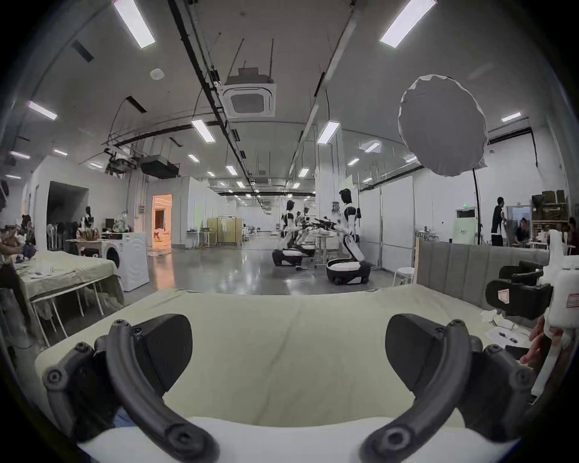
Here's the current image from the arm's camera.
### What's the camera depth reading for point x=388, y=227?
Its depth is about 10.0 feet.

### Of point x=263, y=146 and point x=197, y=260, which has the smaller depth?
That's point x=197, y=260.

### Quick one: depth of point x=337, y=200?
I'd estimate 19.5 feet.

